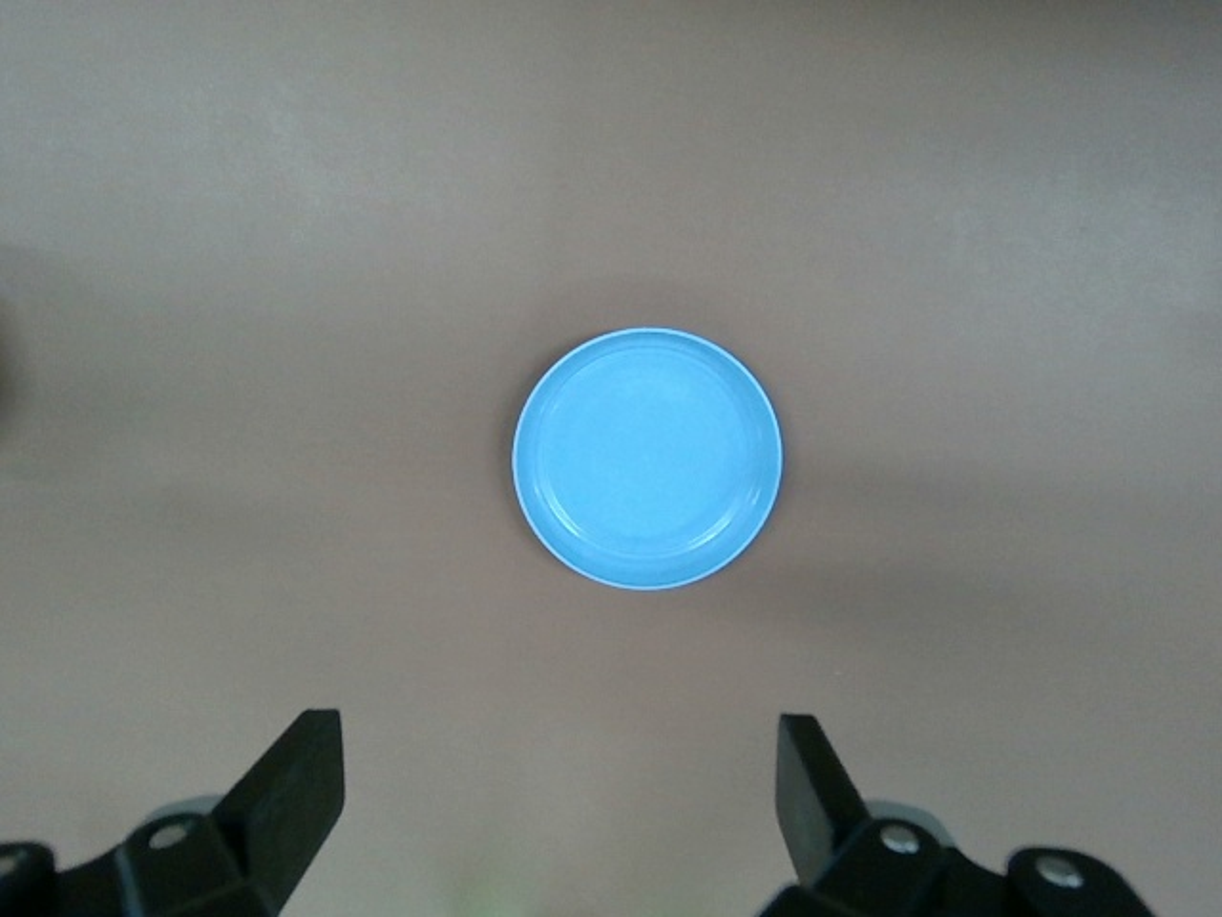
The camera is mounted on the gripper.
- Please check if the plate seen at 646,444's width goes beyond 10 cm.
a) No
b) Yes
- b) Yes
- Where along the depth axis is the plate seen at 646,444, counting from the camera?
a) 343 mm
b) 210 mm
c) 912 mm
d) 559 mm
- d) 559 mm
